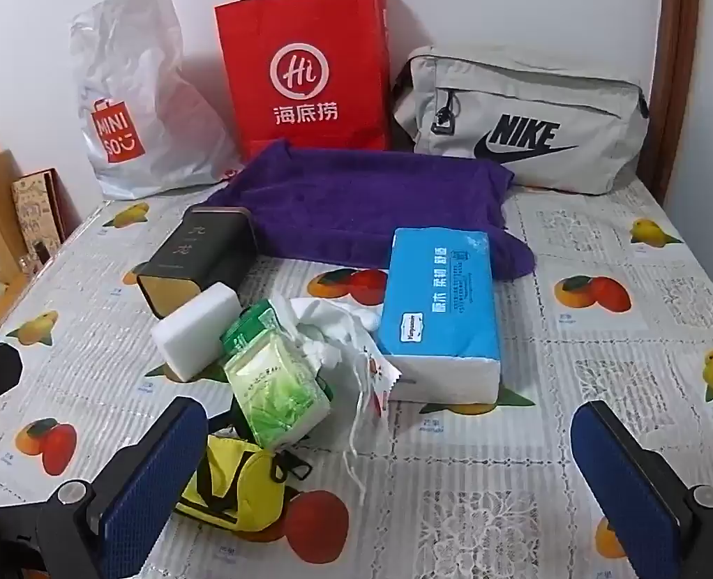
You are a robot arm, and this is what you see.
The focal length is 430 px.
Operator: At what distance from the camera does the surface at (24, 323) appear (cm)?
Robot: 42.8cm, roughly.
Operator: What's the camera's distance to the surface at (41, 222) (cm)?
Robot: Roughly 83.4cm from the viewpoint.
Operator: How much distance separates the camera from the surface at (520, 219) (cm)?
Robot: Somewhere near 49.5cm.
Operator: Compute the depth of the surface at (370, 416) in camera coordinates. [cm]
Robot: Approximately 31.3cm.
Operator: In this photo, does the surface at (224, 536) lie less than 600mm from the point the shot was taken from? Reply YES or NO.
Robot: YES
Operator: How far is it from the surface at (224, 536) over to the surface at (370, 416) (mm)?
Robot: approx 141mm
